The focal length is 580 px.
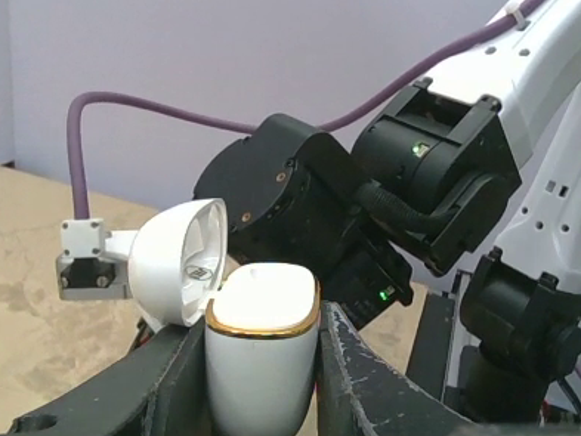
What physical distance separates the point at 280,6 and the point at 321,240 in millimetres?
556

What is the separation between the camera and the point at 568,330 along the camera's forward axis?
0.42 m

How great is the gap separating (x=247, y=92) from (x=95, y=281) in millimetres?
541

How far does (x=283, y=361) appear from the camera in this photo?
109 mm

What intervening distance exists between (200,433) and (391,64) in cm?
66.4

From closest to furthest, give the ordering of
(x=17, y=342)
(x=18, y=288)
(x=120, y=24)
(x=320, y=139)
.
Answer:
(x=320, y=139) < (x=17, y=342) < (x=18, y=288) < (x=120, y=24)

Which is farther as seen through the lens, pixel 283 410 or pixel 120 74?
pixel 120 74

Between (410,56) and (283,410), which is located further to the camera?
(410,56)

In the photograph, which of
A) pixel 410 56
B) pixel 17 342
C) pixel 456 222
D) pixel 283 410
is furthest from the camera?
pixel 410 56

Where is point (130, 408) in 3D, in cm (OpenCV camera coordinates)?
(-2.2, 2.6, 7.8)

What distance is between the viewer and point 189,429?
3.78 inches

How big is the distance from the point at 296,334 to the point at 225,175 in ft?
0.52

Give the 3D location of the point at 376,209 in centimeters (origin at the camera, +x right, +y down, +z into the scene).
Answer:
(4.1, -0.4, 27.3)

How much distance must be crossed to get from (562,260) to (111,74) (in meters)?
0.68

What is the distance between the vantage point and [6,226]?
0.71 meters

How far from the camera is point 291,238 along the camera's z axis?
24.7 cm

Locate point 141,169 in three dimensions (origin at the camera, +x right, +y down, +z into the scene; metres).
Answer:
(-0.228, -0.074, 0.885)

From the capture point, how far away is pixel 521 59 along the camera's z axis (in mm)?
304

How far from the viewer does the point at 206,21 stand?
777mm

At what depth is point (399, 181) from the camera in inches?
11.64

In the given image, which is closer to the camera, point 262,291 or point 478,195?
point 262,291

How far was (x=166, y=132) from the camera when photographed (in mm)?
851

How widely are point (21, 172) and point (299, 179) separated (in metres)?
0.78
